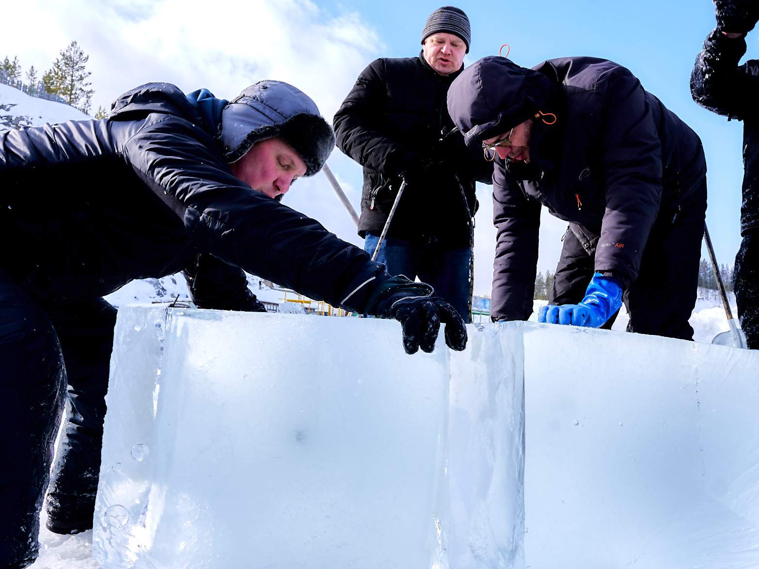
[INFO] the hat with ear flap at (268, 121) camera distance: 1.73m.
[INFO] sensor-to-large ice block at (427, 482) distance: 1.44m.
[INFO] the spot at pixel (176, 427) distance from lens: 1.42m.
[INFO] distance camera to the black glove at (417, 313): 1.37m.
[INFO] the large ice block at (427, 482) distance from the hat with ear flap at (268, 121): 0.82m.
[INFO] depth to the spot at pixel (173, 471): 1.42m.
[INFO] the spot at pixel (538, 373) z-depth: 1.52m.
